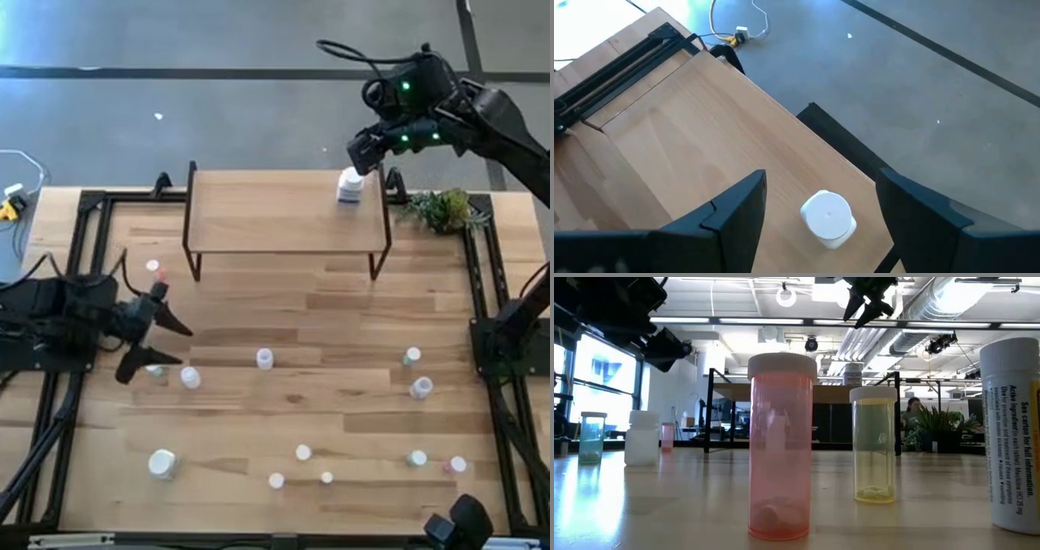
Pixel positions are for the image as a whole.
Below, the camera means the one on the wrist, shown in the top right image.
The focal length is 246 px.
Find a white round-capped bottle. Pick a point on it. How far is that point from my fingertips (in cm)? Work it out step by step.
Where the fingertips would meet: at (825, 179), depth ~ 10.9 cm
White round-capped bottle: at (828, 218), depth ~ 20.6 cm
Ahead = object depth - fingertip depth = 20.6 - 10.9 = 9.7 cm
Right of the fingertips ~ 1.2 cm
Down from the fingertips ~ 5.0 cm
Straight-line distance = sqrt(ahead**2 + right**2 + down**2) = sqrt(9.7**2 + 1.2**2 + 5.0**2) = 11.0 cm
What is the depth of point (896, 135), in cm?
137.4
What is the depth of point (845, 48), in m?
1.66
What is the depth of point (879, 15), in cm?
177.3
